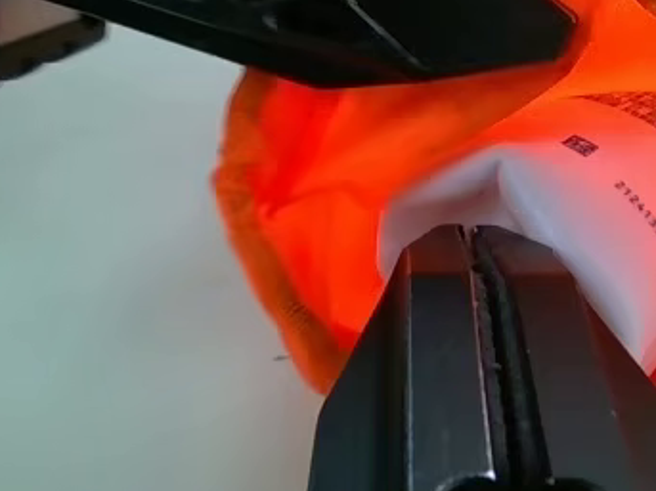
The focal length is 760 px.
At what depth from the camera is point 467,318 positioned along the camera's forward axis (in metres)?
0.069

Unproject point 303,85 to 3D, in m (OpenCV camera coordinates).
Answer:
(-0.003, -0.023, 0.110)

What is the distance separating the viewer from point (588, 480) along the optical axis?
0.055m

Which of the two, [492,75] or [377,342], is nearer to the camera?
[377,342]

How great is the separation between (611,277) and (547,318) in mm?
21

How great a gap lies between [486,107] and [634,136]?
0.069 feet

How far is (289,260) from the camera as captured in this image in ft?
0.376

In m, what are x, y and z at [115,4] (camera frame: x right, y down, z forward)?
(-0.027, -0.031, 0.098)

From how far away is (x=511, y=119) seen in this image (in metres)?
0.104

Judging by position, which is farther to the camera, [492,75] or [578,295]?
[492,75]

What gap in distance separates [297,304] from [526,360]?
2.17 inches

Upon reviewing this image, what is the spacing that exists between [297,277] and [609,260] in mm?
47

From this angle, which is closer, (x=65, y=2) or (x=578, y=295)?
(x=578, y=295)

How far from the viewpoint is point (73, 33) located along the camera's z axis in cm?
13.6

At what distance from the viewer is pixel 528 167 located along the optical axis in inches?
3.56

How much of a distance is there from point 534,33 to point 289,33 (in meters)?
0.032

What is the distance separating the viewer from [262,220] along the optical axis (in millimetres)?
113

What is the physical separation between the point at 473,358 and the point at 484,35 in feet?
0.160

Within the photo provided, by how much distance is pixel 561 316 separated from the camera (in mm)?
68

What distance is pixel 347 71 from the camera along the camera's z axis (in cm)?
10.1

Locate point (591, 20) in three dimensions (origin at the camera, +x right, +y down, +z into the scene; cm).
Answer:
(3.6, -3.1, 10.0)
